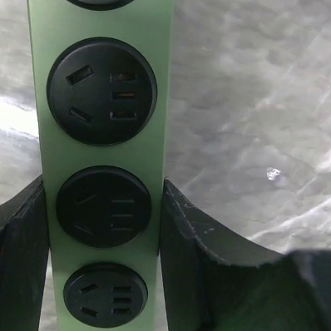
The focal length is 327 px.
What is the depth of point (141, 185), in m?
0.12
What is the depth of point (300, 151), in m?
0.15
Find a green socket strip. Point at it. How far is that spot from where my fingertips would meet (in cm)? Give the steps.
Where the fingertips would meet: at (108, 184), depth ≈ 14.9 cm
Green socket strip: at (102, 94), depth ≈ 10.3 cm
Ahead = object depth − fingertip depth = 10.3 − 14.9 = -4.6 cm
Right of the fingertips ≈ 0.0 cm
Down from the fingertips ≈ -3.4 cm
Straight-line distance = √(ahead² + right² + down²) = √((-4.6)² + 0.0² + (-3.4)²) = 5.7 cm
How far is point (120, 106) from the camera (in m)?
0.10
